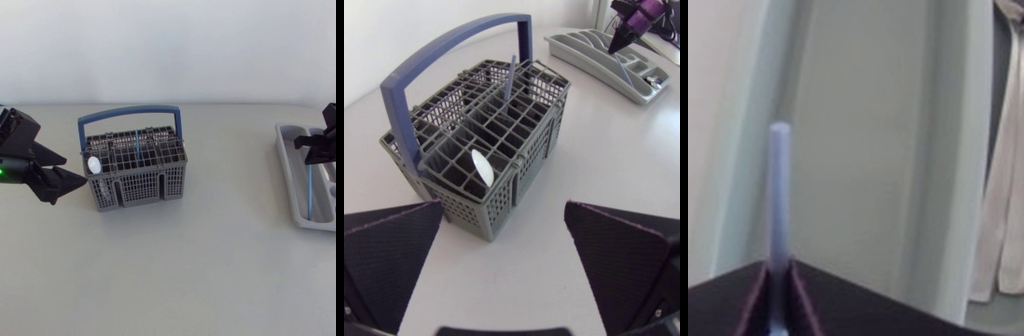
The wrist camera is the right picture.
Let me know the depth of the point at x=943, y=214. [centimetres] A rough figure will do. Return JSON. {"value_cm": 16}
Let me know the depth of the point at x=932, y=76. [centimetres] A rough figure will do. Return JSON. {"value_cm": 21}
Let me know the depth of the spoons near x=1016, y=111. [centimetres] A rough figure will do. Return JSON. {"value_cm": 21}
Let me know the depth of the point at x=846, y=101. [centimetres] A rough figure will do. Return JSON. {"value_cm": 21}
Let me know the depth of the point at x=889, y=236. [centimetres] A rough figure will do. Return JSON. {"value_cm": 20}
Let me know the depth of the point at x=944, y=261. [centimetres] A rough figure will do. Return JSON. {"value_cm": 15}
